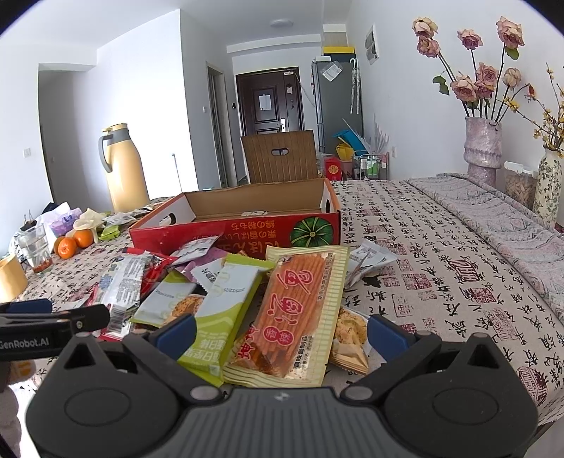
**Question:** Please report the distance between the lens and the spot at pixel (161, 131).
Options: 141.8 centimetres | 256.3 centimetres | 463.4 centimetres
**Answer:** 256.3 centimetres

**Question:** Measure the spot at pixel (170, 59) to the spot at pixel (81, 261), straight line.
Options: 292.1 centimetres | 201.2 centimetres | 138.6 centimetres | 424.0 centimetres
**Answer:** 292.1 centimetres

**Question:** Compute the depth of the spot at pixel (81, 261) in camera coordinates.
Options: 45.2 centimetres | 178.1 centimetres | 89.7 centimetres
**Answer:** 45.2 centimetres

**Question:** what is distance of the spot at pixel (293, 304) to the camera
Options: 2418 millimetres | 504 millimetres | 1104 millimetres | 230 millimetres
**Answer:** 230 millimetres

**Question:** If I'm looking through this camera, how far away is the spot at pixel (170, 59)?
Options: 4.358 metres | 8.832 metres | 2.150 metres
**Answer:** 2.150 metres

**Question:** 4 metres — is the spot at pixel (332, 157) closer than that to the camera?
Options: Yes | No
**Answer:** Yes

